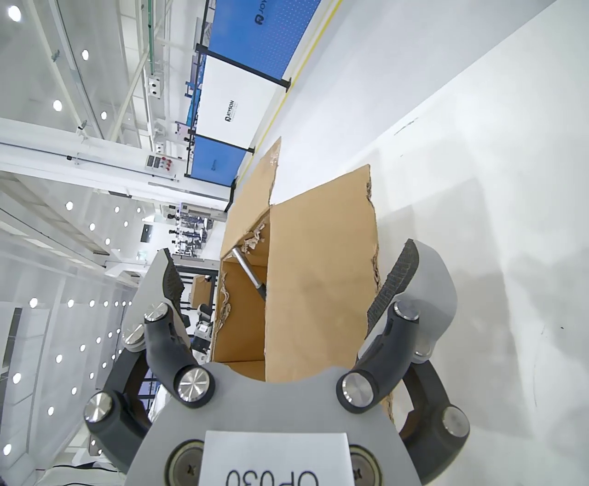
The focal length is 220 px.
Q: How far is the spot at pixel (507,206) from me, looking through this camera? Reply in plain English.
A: Relative to the camera, the spot at pixel (507,206) sits at a depth of 17.5 centimetres.
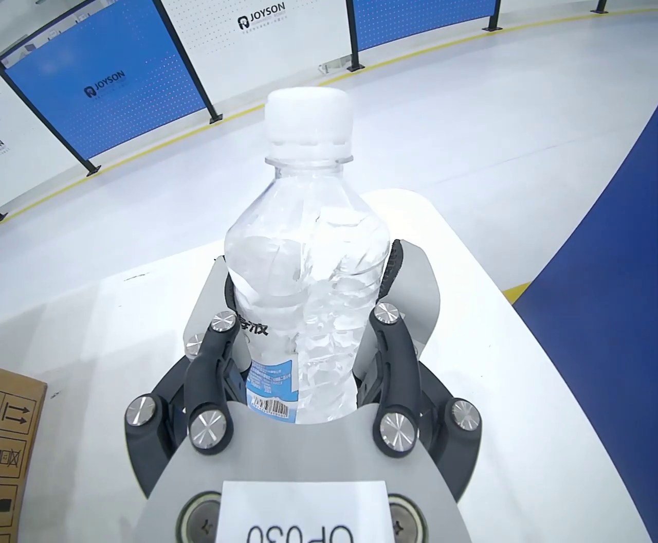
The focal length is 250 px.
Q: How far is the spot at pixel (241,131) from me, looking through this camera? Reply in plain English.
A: Relative to the camera, the spot at pixel (241,131) sits at a depth of 205.2 centimetres.
